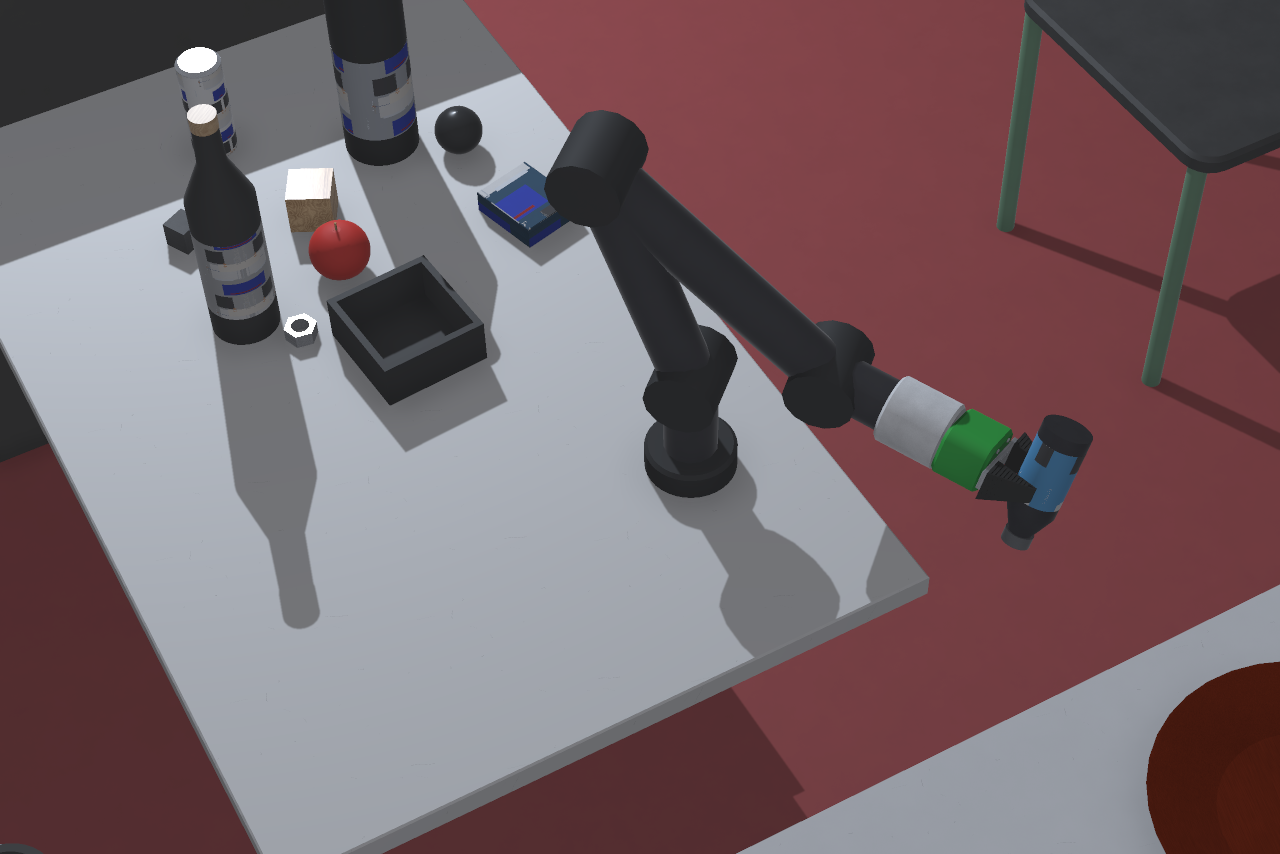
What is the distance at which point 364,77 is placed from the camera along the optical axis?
2.595m

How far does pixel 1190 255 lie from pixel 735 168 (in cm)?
73.9

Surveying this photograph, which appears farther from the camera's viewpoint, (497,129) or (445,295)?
(497,129)

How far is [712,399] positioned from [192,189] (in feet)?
1.937

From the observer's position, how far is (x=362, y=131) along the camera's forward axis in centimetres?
266.0

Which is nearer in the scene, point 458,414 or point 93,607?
point 458,414

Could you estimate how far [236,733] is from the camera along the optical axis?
2.177 metres

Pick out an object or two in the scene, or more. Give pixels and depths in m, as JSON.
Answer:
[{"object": "can", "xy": [206, 89], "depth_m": 2.624}, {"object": "ball", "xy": [458, 130], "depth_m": 2.665}]

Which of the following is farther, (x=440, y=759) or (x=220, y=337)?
(x=220, y=337)

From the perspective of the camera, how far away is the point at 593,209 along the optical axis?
6.870ft

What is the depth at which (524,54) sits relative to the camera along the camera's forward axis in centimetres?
393.2

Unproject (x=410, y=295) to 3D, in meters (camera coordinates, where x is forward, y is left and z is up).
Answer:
(2.539, 0.255, 0.146)

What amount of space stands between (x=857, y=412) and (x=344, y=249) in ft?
2.071

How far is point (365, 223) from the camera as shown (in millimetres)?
2633

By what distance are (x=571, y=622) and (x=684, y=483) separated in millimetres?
193

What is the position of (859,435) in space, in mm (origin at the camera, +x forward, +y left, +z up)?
(3350, -322, -12)

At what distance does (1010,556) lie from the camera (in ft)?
10.493

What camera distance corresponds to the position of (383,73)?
8.516 feet
